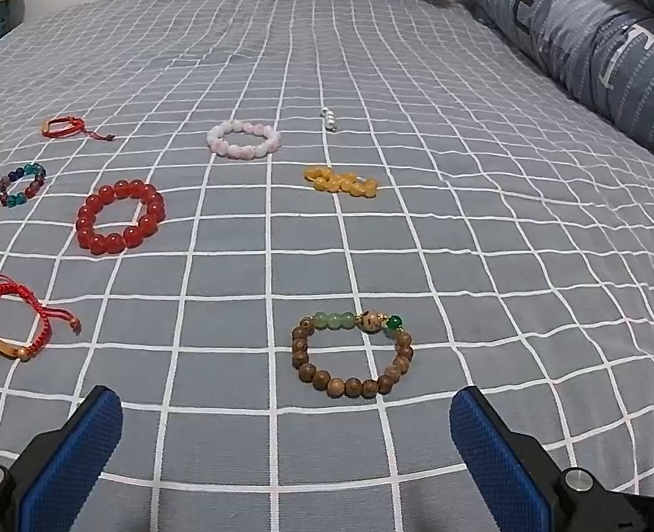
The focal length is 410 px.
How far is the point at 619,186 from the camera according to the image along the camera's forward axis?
1.261 feet

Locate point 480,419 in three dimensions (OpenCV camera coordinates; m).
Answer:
(0.040, 0.038, 0.094)

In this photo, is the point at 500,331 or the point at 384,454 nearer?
the point at 384,454

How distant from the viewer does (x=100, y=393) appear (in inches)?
3.69

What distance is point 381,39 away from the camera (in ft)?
2.596

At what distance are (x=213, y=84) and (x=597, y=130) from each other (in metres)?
0.607

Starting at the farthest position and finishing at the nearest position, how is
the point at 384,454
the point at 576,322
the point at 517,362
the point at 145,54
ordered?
the point at 145,54
the point at 576,322
the point at 517,362
the point at 384,454

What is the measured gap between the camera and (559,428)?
0.175 meters

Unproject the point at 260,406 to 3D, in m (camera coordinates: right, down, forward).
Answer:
(-0.030, 0.063, 0.177)

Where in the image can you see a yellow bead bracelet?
(340, 181)

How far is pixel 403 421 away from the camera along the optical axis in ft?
0.573

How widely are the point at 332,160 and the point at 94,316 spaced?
9.18 inches

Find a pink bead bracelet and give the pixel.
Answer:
(245,139)

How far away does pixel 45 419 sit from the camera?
158 mm

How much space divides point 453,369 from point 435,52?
30.48 inches

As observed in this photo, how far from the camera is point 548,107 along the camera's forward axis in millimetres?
594

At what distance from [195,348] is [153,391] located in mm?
33

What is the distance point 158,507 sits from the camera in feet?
0.448
